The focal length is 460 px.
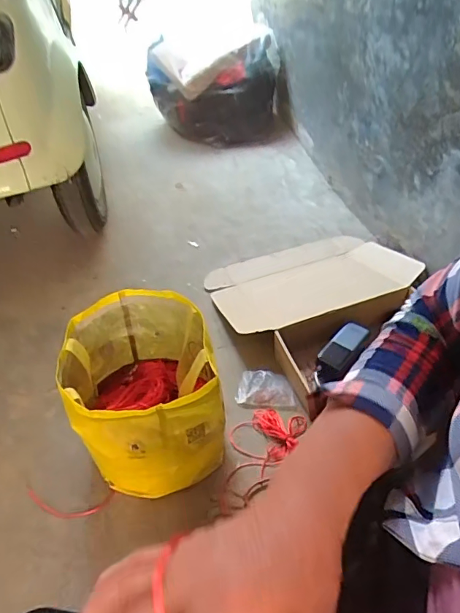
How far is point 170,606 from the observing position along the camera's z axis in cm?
23.2

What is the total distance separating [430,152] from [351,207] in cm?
42.3

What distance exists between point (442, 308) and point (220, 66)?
149.0cm

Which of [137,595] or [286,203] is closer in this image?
[137,595]

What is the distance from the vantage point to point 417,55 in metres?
0.894

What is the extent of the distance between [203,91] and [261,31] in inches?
11.11

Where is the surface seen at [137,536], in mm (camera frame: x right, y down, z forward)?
(-141, 351, 708)

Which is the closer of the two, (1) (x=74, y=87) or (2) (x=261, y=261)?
(2) (x=261, y=261)

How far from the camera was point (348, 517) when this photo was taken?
0.920 feet

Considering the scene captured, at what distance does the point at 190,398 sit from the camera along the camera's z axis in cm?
61.8

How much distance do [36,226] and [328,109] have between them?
0.857 m

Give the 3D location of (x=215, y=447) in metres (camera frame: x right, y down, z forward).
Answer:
(-0.024, 0.229, 0.749)

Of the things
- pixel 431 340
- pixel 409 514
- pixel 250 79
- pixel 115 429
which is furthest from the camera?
pixel 250 79

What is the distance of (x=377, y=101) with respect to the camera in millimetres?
1047

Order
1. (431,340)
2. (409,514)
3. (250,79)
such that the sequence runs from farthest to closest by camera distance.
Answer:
(250,79)
(431,340)
(409,514)

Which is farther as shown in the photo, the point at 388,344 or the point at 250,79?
the point at 250,79

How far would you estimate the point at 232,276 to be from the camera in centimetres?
114.7

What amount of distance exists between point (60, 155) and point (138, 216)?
31.3cm

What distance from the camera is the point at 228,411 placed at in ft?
3.009

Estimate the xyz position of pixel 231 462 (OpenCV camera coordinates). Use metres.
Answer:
(0.002, 0.271, 0.804)

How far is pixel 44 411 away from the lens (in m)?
0.908

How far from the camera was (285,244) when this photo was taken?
125.4 cm
